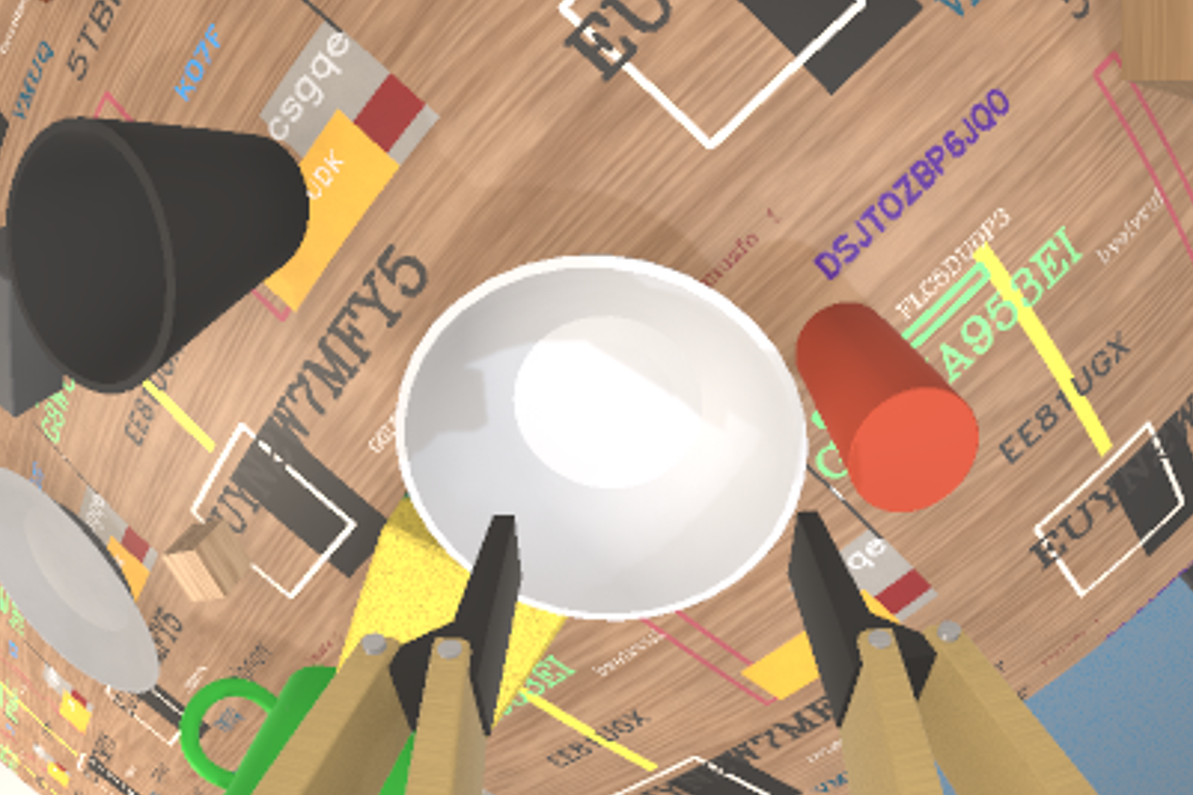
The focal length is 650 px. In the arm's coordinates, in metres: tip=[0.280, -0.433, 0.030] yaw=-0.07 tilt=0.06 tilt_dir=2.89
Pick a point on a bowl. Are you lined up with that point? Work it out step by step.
Bowl: at (602, 433)
Spot straight below the gripper: (659, 431)
Error right in the image ≈ -0.019 m
Error up in the image ≈ 0.000 m
Image right, in the arm's axes = (cos(yaw), sin(yaw)) = (cos(-0.07), sin(-0.07)) = (0.998, -0.070)
Image up, in the arm's axes = (-sin(yaw), cos(yaw)) = (0.070, 0.998)
Move = error right × image right + error up × image up = -0.019 × (0.998, -0.070) + 0.000 × (0.070, 0.998) = (-0.019, 0.001) m
Goal = tip + move = (0.280, -0.433) + (-0.019, 0.001) = (0.261, -0.432) m
Distance to move = √((-0.019)² + 0.001²) = 0.019 m
Lined up (within 0.02 m)? 0.019 < 0.02, so yes
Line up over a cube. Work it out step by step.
Cube: at (206, 561)
Spot straight below the gripper: (659, 431)
Error right in the image ≈ -0.191 m
Error up in the image ≈ -0.062 m
Image right, in the arm's axes = (cos(yaw), sin(yaw)) = (cos(-0.07), sin(-0.07)) = (0.998, -0.070)
Image up, in the arm's axes = (-sin(yaw), cos(yaw)) = (0.070, 0.998)
Move = error right × image right + error up × image up = -0.191 × (0.998, -0.070) + (-0.062) × (0.070, 0.998) = (-0.195, -0.049) m
Goal = tip + move = (0.280, -0.433) + (-0.195, -0.049) = (0.085, -0.482) m
Distance to move = √((-0.195)² + (-0.049)²) = 0.201 m
Lined up already (within 0.02 m)? 0.201 ≥ 0.02, so no
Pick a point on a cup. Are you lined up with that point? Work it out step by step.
Cup: at (111, 239)
Spot straight below the gripper: (659, 431)
Error right in the image ≈ -0.171 m
Error up in the image ≈ 0.080 m
Image right, in the arm's axes = (cos(yaw), sin(yaw)) = (cos(-0.07), sin(-0.07)) = (0.998, -0.070)
Image up, in the arm's axes = (-sin(yaw), cos(yaw)) = (0.070, 0.998)
Move = error right × image right + error up × image up = -0.171 × (0.998, -0.070) + 0.080 × (0.070, 0.998) = (-0.165, 0.092) m
Goal = tip + move = (0.280, -0.433) + (-0.165, 0.092) = (0.115, -0.341) m
Distance to move = √((-0.165)² + 0.092²) = 0.189 m
Lined up (within 0.02 m)? 0.189 ≥ 0.02, so no
